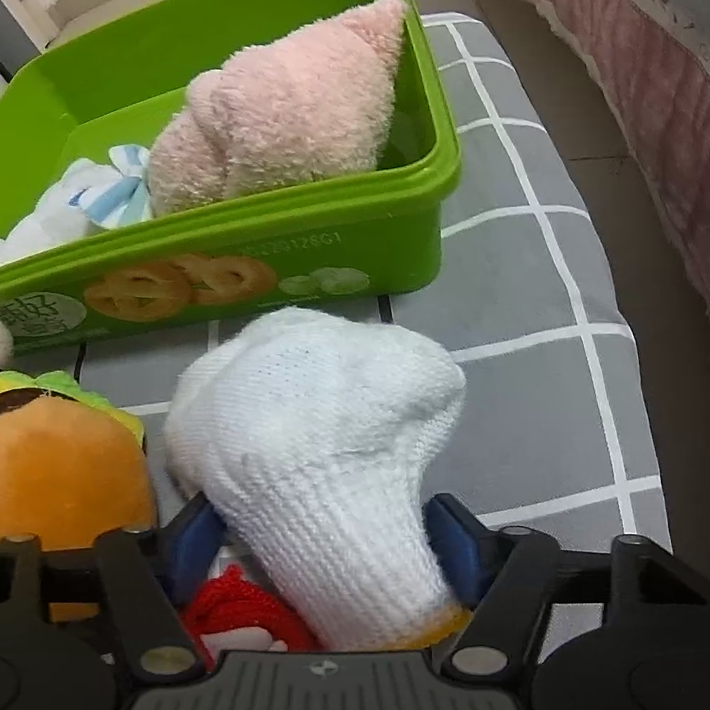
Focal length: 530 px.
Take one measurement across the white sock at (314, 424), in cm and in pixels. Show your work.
Actual span ≈ 8.7 cm
Edge pixels: (310, 629), (317, 310)
Apparent span = √((317 - 310)² + (629 - 310)²) = 319 px
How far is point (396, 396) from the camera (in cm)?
13.2
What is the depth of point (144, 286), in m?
0.188
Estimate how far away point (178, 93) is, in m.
0.302
